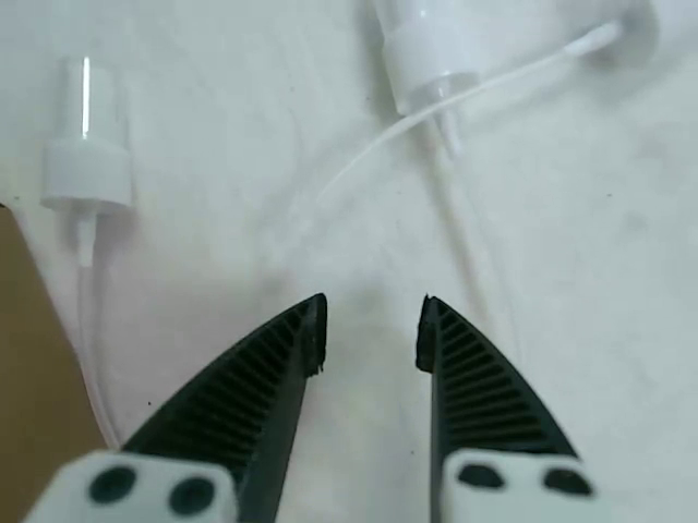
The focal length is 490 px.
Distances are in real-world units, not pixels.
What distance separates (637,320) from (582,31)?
0.087 metres

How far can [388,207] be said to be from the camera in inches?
5.89

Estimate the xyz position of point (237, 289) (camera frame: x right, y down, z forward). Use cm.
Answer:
(-3.8, 0.8, 15.3)

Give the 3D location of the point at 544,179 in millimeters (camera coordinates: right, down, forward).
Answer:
(55, -25, 146)

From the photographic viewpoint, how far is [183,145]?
0.512 ft

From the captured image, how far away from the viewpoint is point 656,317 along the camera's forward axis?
0.142 meters

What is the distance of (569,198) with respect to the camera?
145 millimetres

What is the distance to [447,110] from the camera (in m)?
0.143

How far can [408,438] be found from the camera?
0.480 ft

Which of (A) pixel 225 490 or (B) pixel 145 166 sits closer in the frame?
(A) pixel 225 490

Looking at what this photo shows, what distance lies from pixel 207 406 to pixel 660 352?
0.409ft

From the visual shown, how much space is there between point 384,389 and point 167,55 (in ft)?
0.412

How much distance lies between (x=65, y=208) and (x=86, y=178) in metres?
0.013

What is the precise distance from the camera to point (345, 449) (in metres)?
0.148

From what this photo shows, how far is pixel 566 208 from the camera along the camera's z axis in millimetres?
145

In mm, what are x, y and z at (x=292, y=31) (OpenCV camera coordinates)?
(-21, -73, 155)

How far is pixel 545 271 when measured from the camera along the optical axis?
14.5cm

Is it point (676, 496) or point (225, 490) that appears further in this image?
point (676, 496)

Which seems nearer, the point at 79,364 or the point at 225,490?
the point at 225,490

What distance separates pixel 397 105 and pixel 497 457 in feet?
0.304

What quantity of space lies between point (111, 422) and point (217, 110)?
0.338ft
